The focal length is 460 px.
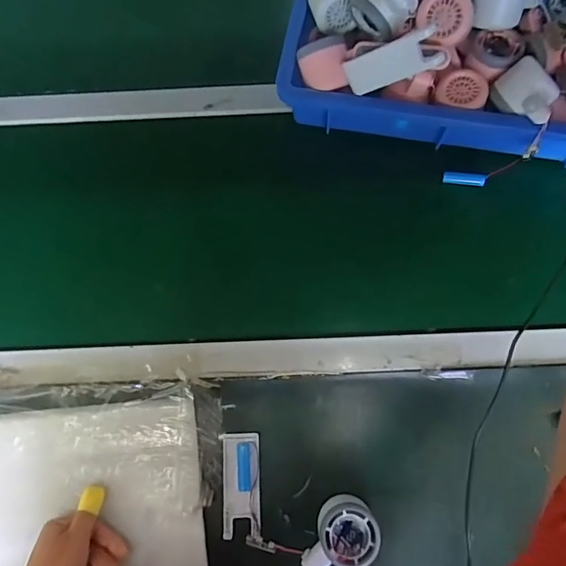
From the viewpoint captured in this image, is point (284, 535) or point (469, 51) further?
point (469, 51)

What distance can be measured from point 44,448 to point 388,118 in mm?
552

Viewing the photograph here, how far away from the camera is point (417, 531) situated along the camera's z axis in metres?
0.489

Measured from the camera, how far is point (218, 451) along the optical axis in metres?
0.510

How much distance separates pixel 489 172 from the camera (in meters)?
0.553

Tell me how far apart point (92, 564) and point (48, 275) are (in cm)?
87.7

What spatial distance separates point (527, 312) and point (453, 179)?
182mm

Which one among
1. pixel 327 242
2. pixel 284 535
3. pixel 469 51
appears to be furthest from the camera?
pixel 327 242

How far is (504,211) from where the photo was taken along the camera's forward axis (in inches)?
21.53

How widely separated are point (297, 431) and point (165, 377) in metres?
0.163

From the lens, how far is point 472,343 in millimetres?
523

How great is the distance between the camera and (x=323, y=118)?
1.835ft

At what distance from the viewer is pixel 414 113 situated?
0.548 metres

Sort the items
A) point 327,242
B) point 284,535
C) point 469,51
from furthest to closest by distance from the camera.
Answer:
point 327,242 > point 469,51 > point 284,535

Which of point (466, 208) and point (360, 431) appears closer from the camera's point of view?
point (360, 431)

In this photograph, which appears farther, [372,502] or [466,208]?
[466,208]

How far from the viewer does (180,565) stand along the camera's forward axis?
0.466 metres

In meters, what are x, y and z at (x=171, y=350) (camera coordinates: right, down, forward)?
(-0.131, 0.079, 0.534)

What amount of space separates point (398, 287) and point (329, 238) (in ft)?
0.402

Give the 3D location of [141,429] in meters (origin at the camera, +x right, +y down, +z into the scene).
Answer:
(-0.157, 0.163, 0.507)

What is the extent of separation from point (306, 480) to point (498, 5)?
573 mm

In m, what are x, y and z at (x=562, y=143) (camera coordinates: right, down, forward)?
(0.311, -0.155, 0.507)

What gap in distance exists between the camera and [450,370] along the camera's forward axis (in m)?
0.521
